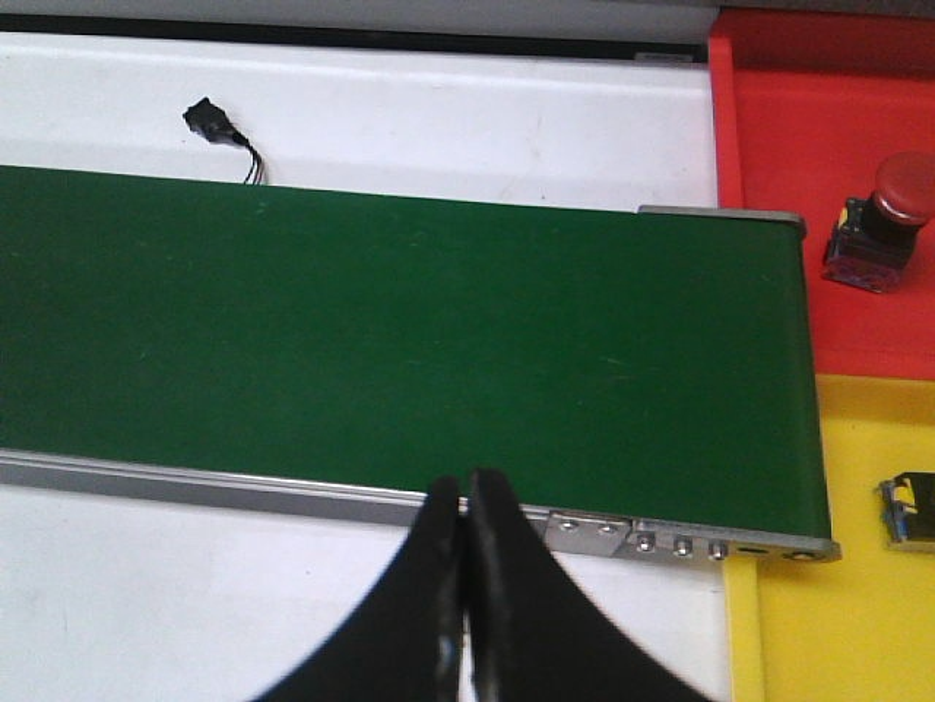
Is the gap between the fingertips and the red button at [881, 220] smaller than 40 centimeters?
Yes

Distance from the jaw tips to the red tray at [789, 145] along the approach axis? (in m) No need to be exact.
0.36 meters

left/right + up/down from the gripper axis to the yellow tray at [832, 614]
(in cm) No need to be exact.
Right 16 centimeters, down 16 centimeters

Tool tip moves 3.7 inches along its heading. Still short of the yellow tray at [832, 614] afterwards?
Yes

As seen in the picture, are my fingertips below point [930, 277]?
Yes

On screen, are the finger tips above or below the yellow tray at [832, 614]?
Above

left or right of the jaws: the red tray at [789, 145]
Right

